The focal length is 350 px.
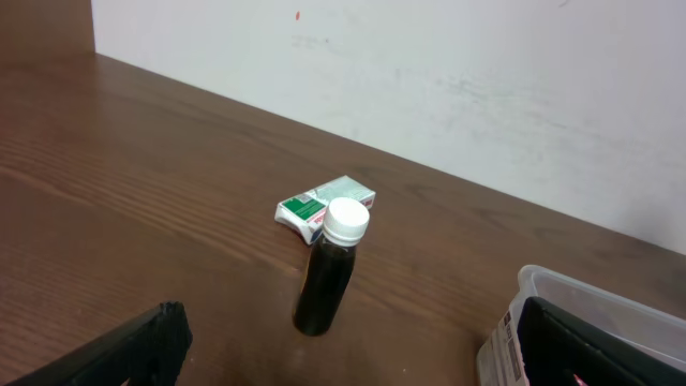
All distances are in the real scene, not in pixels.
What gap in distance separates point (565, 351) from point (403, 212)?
40.1 cm

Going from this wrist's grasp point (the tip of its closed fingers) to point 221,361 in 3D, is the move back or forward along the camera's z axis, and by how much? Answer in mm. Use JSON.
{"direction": "forward", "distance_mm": 144}

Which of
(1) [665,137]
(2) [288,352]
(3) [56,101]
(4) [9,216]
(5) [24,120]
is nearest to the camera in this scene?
(2) [288,352]

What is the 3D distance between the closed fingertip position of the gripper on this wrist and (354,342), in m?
0.208

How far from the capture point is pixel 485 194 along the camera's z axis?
59.1 centimetres

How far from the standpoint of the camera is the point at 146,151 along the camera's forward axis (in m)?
0.424

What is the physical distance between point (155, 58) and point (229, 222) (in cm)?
43.4

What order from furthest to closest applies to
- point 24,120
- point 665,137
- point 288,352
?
1. point 665,137
2. point 24,120
3. point 288,352

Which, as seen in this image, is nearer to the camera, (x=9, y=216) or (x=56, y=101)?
(x=9, y=216)

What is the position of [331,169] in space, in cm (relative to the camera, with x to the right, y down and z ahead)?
(-2.1, -3.5, 51.4)

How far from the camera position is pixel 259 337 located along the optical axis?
26.4 cm

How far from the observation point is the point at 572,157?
0.564 meters

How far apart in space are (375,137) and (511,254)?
289 millimetres

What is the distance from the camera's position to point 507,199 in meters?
0.599

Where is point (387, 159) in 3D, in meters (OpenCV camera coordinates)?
(0.071, -0.059, 0.596)

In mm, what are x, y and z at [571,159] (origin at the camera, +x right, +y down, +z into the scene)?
(370, -57, 565)

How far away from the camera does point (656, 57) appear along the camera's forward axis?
0.478m

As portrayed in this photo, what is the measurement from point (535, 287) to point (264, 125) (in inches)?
18.13

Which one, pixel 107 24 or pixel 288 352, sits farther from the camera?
pixel 107 24

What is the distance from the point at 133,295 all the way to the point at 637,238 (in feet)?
2.513

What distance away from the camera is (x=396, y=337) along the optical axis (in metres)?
0.299

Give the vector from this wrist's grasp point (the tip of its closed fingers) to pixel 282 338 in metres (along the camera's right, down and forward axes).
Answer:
(-0.048, 0.078, 0.173)

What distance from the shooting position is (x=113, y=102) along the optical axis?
0.501m

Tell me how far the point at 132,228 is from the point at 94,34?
0.509m

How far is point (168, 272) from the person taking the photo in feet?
0.947

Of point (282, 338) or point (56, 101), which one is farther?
point (56, 101)

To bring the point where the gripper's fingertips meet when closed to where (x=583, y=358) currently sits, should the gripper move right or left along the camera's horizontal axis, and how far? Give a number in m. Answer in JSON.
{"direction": "right", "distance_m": 0.046}
